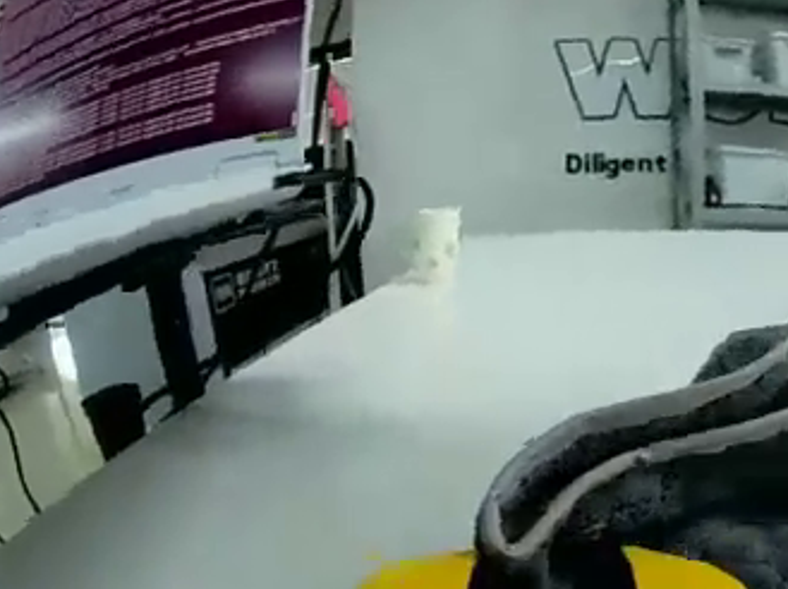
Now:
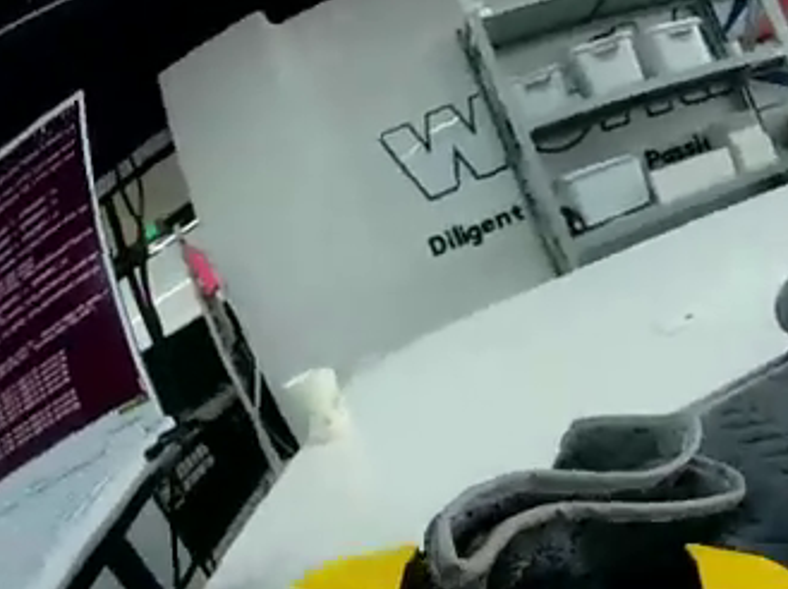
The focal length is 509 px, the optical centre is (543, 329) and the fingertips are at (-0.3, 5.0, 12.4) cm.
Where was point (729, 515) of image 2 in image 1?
out of view
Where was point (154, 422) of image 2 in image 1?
[289, 161]
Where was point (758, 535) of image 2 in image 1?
out of view
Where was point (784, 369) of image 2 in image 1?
out of view
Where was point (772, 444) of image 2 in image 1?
out of view
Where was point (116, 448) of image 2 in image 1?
[231, 175]
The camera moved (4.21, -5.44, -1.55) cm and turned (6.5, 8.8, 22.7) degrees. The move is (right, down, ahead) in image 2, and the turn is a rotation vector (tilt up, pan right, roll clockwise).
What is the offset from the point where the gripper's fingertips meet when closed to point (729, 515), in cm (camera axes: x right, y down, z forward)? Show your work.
In image 1: out of view, so can't triangulate
Estimated depth: about 18.7 cm
Right of the camera: about 7.5 cm
Down from the camera: about 7.6 cm
Offset = (right, down, depth) - fingertips = (7.5, 7.6, 18.7) - (-0.3, 5.0, 12.4) = (7.8, 2.6, 6.3) cm
If I closed now, would that point be between the fingertips? no
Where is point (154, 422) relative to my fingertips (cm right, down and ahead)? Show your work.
In image 1: (289, 161)
Lens distortion: too large to triangulate
Estimated depth: about 22.9 cm
Right of the camera: about -22.7 cm
Down from the camera: about 5.5 cm
Offset = (right, down, depth) - fingertips = (-22.7, 5.5, 22.9) - (-0.3, 5.0, 12.4) = (-22.4, 0.5, 10.5) cm
If I closed now, would that point be between the fingertips? no
